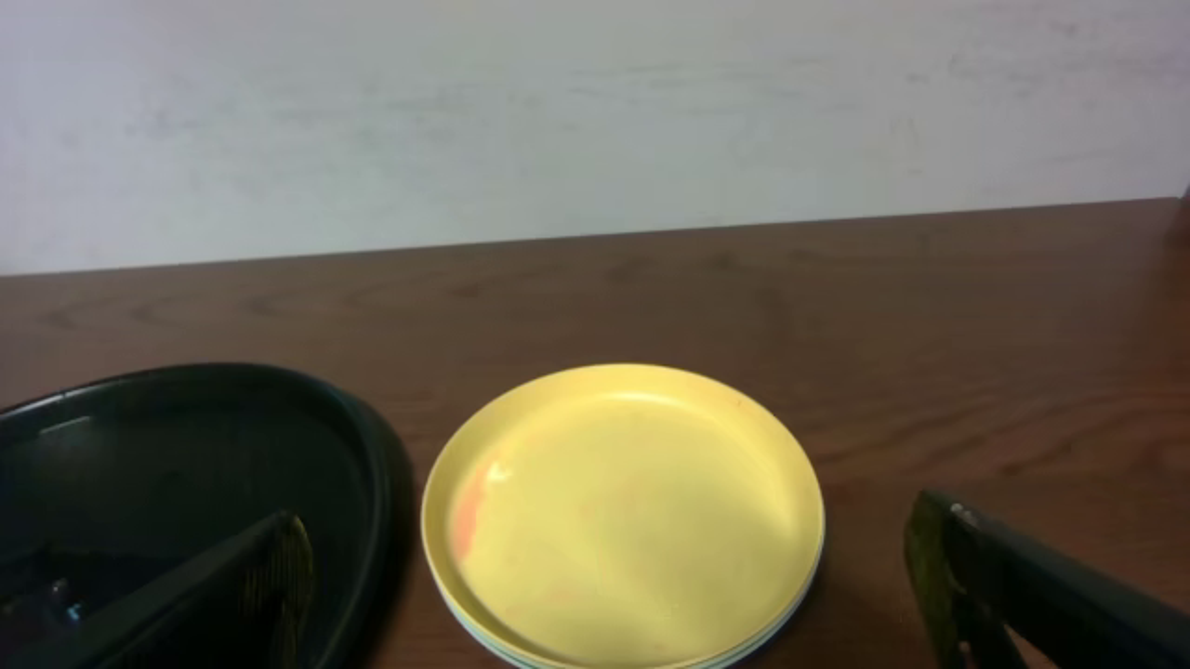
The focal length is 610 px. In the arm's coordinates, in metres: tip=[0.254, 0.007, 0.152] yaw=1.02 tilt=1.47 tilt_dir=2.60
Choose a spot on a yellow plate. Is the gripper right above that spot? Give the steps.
Yellow plate: at (623, 511)
Spot straight below the gripper: below the picture
Offset right in the picture ≈ 0.003 m
Offset up in the picture ≈ 0.150 m
Picture right, in the arm's axes = (cos(yaw), sin(yaw)) = (cos(1.02), sin(1.02)) = (0.523, 0.852)
Picture up, in the arm's axes = (-sin(yaw), cos(yaw)) = (-0.852, 0.523)
Move = offset right × picture right + offset up × picture up = 0.003 × (0.523, 0.852) + 0.150 × (-0.852, 0.523) = (-0.126, 0.081) m
New position = tip + move = (0.254, 0.007) + (-0.126, 0.081) = (0.128, 0.088) m
Distance to move = √((-0.126)² + 0.081²) = 0.150 m
Lined up (within 0.02 m)? 0.150 ≥ 0.02, so no
